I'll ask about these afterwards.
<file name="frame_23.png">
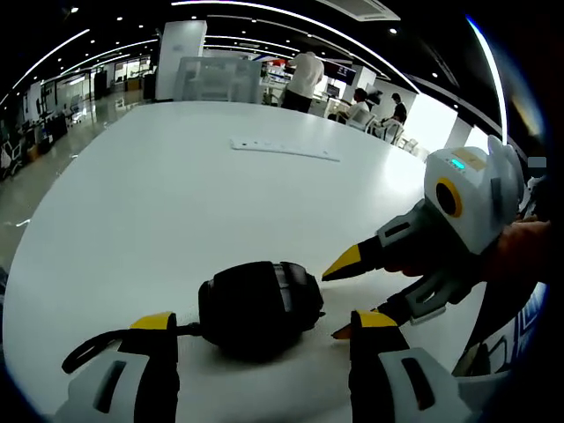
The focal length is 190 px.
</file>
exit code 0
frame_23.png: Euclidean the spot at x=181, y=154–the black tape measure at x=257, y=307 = 33.8 cm
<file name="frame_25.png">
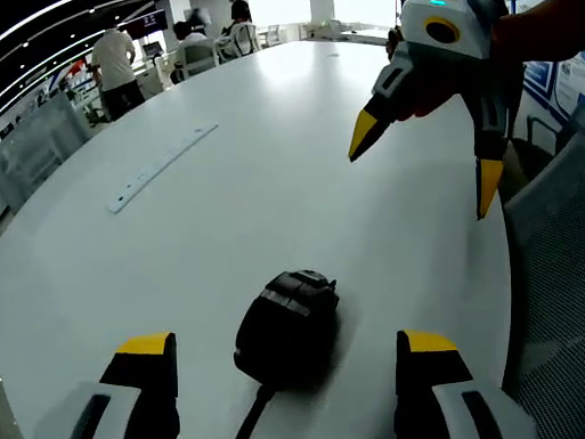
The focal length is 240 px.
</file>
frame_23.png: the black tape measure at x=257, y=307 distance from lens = 8.4 cm
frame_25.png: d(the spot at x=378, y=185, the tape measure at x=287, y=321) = 23.7 cm
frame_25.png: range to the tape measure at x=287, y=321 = 13.3 cm
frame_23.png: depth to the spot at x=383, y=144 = 86.6 cm
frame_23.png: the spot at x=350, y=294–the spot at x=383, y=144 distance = 101.3 cm
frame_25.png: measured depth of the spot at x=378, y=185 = 31.0 cm
